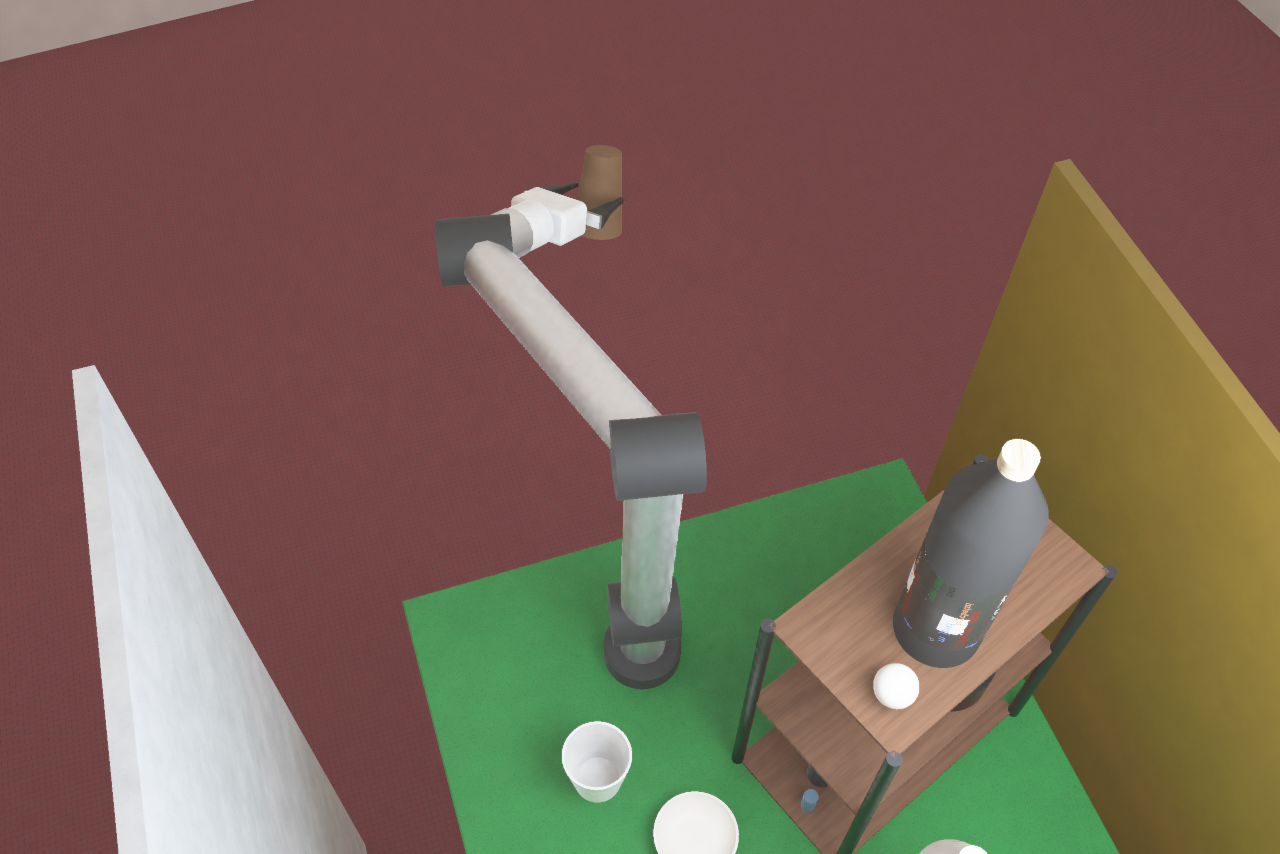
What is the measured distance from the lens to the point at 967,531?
3.347 feet

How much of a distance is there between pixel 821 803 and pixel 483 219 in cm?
80.5

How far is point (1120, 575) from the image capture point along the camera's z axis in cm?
146.1

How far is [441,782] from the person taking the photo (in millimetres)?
2453

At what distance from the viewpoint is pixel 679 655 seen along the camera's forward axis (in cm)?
158.3

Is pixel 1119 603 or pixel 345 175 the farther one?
pixel 345 175

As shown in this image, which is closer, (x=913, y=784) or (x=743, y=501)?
(x=913, y=784)

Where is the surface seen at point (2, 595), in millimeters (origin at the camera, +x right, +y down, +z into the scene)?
(-1379, 364, 2671)

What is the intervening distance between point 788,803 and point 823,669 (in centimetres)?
37.1

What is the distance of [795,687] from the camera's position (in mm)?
1391

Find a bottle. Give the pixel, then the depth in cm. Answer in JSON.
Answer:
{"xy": [971, 556], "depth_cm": 103.5}

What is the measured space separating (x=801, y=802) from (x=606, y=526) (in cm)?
134.9

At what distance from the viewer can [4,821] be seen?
2.395 meters

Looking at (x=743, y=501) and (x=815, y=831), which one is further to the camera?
(x=743, y=501)

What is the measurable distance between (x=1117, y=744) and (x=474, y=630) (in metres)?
0.839

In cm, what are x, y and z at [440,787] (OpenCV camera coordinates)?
(-39.5, 71.4, 244.8)

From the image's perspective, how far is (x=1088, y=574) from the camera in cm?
126.9

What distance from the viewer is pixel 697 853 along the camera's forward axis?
1468mm
